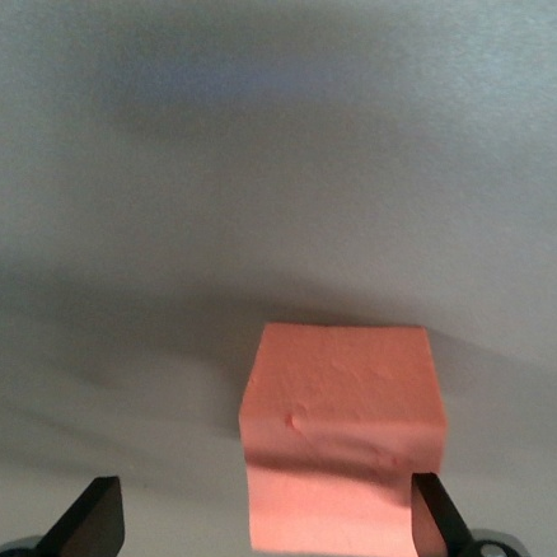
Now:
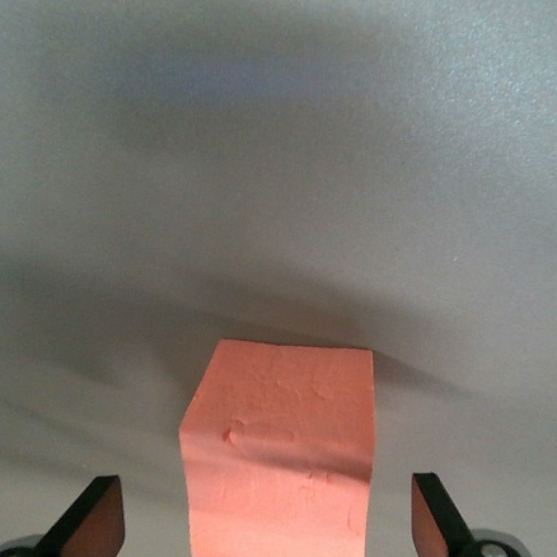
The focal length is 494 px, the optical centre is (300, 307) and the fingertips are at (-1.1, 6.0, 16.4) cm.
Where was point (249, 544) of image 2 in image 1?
[313, 532]
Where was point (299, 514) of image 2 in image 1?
[366, 498]
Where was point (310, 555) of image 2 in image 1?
[378, 540]
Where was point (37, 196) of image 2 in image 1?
[69, 196]
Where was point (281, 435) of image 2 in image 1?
[346, 417]
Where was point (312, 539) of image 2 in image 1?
[379, 524]
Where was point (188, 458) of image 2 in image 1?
[249, 446]
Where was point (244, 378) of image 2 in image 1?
[298, 361]
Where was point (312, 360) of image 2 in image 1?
[364, 340]
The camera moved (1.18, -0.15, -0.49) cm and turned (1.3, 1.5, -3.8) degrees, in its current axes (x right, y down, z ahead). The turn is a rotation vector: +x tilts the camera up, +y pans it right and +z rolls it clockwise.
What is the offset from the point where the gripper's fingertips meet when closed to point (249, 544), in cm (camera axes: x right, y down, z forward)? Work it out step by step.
In image 1: (313, 532)
Lens distortion: small
With the camera's turn undone = (313, 532) rotated by (-1.3, -1.5, 3.8) degrees = (285, 546)
Parallax in x = 285 - 249 = 36 px
Pixels from centre = 285 - 300 = -15 px
Depth = (focal length · move right - pixels from centre · move ahead) / parallax = (494 · 1.18 - (-15) · (-0.49)) / 36 = (582.92 - 7.35) / 36 = 575.57 / 36 = 16.0 cm
Right of the camera = (x - centre x) · depth / focal length = (249 - 300) · 16.0 / 494 = -1.7 cm
Down from the camera = (y - centre y) · depth / focal length = (544 - 307) · 16.0 / 494 = 7.7 cm
Offset = (right, down, depth) - fingertips = (-1.7, 7.7, 16.0) - (-1.1, 6.0, 16.4) = (-0.6, 1.7, -0.4) cm
Would closing now pinch that exact spot? maybe
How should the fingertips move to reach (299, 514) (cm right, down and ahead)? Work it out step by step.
In image 1: (366, 498)
Lens distortion: small
With the camera's turn undone = (366, 498) rotated by (-1.3, -1.5, 3.8) degrees = (340, 514)
Parallax in x = 340 - 299 = 41 px
Pixels from centre = 340 - 300 = 40 px
Depth = (focal length · move right - pixels from centre · move ahead) / parallax = (494 · 1.18 - 40 · (-0.49)) / 41 = (582.92 - (-19.6)) / 41 = 602.52 / 41 = 14.7 cm
Right of the camera = (x - centre x) · depth / focal length = (299 - 300) · 14.7 / 494 = 0.0 cm
Down from the camera = (y - centre y) · depth / focal length = (514 - 307) · 14.7 / 494 = 6.2 cm
Offset = (right, down, depth) - fingertips = (0.0, 6.2, 14.7) - (-1.1, 6.0, 16.4) = (1.1, 0.2, -1.7) cm
Would closing now pinch that exact spot? yes
